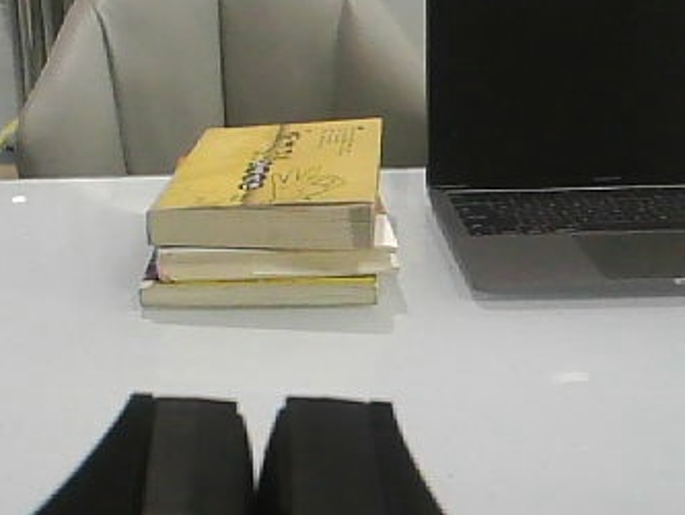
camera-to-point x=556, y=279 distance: 66.5 centimeters
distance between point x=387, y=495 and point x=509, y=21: 76.6 centimeters
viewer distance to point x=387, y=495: 9.5 centimeters
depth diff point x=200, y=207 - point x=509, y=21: -18.4 centimeters
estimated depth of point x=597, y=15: 82.4 centimeters
